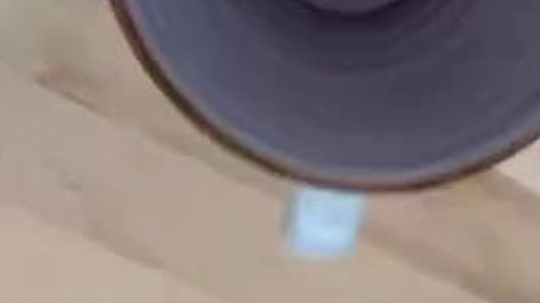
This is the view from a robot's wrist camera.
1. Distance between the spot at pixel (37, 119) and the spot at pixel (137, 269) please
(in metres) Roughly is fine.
0.06 m
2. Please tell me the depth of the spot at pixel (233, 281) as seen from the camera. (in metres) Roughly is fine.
0.24 m
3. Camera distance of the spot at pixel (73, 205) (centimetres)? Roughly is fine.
23 cm
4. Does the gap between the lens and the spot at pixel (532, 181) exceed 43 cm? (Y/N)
N
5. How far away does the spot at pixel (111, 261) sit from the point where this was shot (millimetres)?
240 mm
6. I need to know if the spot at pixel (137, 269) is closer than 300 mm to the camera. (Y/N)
Y
